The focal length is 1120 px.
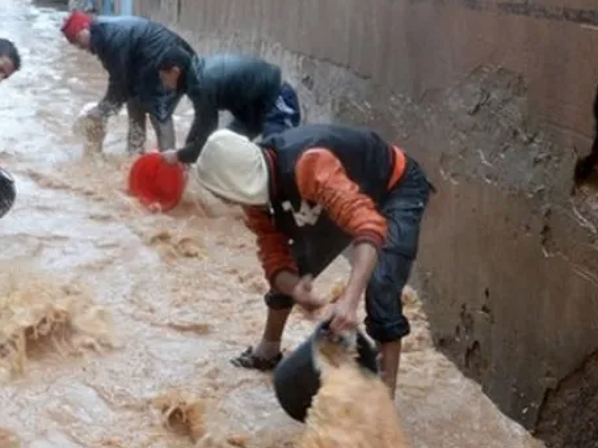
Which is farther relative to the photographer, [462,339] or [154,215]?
[154,215]

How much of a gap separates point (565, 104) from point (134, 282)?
3145 millimetres

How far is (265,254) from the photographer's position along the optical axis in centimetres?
468

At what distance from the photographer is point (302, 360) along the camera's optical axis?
165 inches

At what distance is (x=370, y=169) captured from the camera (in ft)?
15.1

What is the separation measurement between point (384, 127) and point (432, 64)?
0.79 meters

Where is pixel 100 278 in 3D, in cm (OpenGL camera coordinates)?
(-119, -33, -672)

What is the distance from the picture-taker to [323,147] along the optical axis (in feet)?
14.3

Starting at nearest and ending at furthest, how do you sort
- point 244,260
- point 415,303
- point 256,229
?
point 256,229, point 415,303, point 244,260

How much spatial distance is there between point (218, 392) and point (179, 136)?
5.57 m

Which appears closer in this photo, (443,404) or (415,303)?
(443,404)

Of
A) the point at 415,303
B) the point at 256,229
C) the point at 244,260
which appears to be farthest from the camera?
the point at 244,260

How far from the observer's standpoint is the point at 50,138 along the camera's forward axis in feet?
33.8

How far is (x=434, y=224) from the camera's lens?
18.7 ft

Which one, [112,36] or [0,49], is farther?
[112,36]

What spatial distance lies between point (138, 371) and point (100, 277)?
1.54 meters

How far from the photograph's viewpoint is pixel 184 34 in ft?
41.8

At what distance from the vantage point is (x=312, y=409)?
12.9ft

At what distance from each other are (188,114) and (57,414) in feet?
22.6

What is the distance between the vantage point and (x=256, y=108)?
23.8ft

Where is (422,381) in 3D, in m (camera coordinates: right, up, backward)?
(0.58, -0.74, -5.29)

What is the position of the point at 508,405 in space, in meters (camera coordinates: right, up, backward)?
(0.89, -0.78, -4.85)

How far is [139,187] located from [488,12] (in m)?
3.64
